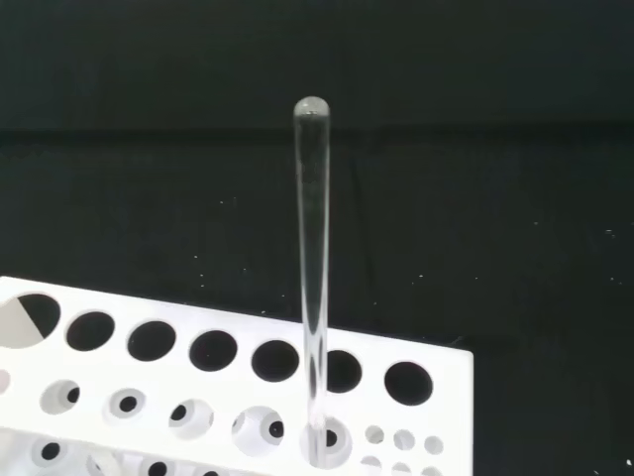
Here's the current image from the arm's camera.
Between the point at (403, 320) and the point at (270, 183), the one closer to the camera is the point at (403, 320).
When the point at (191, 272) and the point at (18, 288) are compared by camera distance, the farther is the point at (191, 272).
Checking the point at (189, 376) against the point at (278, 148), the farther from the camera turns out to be the point at (278, 148).
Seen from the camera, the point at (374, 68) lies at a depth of 54.9 cm.
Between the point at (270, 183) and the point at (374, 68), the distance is 17.0 cm.
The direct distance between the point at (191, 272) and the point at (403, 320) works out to 14.3 cm.
